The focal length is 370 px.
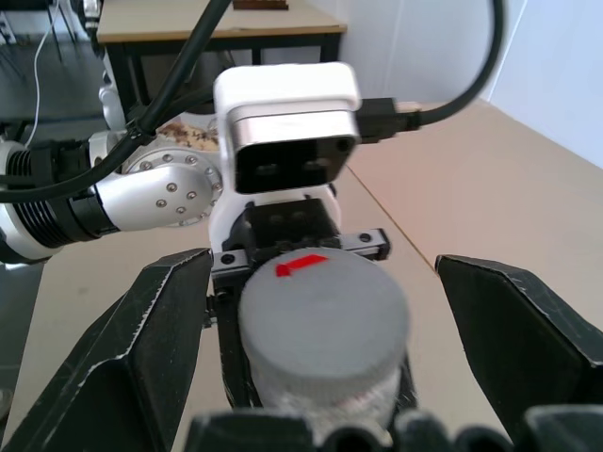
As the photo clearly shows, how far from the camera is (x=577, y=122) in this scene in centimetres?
62.3

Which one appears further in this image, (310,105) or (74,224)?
(74,224)

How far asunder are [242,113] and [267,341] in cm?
6.6

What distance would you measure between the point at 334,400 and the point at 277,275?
40 mm

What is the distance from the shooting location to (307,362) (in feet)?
0.308

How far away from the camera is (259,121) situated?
11.2 cm

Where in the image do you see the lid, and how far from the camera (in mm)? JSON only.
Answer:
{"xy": [320, 315], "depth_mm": 105}

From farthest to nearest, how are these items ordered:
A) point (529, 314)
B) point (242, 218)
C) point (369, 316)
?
point (242, 218) > point (369, 316) > point (529, 314)

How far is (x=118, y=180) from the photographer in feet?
0.667

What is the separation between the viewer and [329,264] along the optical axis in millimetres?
121

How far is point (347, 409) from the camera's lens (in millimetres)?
99

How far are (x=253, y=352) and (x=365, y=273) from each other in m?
0.042

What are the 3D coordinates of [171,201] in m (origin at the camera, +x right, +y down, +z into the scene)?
(-0.073, -0.014, 0.214)

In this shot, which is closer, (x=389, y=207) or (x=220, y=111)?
(x=220, y=111)

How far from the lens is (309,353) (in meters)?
0.096

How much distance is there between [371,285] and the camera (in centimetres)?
11.3

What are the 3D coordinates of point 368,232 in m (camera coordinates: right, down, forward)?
(0.032, 0.003, 0.172)
